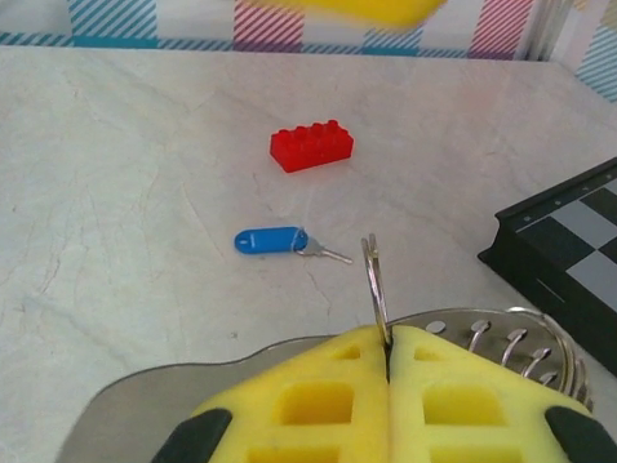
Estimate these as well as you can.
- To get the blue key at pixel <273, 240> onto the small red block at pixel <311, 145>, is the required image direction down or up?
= up
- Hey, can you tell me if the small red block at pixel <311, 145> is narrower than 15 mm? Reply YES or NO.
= NO
